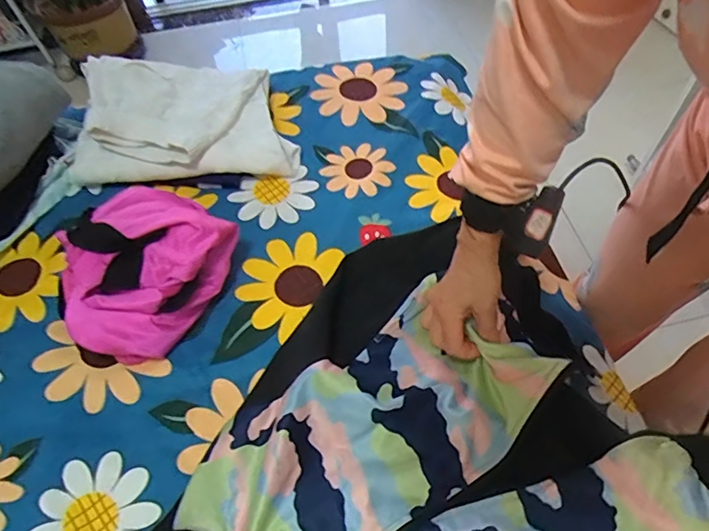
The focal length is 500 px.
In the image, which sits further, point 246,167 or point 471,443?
point 246,167

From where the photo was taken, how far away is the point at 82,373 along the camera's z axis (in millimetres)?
608

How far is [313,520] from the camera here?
0.467 meters

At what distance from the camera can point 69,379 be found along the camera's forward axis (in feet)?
1.985

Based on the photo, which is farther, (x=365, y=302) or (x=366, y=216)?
(x=366, y=216)

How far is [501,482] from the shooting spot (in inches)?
19.26

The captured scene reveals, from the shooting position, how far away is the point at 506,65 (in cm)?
38.7

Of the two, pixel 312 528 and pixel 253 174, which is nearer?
pixel 312 528

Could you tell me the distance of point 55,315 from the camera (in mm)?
670

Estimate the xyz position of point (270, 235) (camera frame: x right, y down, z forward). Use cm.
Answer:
(-11.6, -4.1, 69.4)

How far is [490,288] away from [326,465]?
24.5cm

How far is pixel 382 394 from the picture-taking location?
1.760 feet

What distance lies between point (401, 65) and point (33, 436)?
78.5cm

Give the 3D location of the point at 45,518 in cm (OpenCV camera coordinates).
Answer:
(-31.8, 26.1, 52.6)

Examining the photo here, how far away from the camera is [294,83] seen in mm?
874

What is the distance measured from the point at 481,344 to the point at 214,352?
31.7cm

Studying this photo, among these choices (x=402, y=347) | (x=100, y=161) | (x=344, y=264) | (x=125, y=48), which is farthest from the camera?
(x=125, y=48)

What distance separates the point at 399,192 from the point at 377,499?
0.415 meters

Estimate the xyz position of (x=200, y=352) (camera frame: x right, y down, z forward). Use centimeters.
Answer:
(-18.6, 10.5, 61.1)

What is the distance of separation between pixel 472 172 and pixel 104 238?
18.16 inches

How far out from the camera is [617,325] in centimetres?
69.5

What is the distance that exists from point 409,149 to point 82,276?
478 mm

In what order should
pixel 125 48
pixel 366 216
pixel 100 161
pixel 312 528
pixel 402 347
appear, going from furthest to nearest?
1. pixel 125 48
2. pixel 100 161
3. pixel 366 216
4. pixel 402 347
5. pixel 312 528
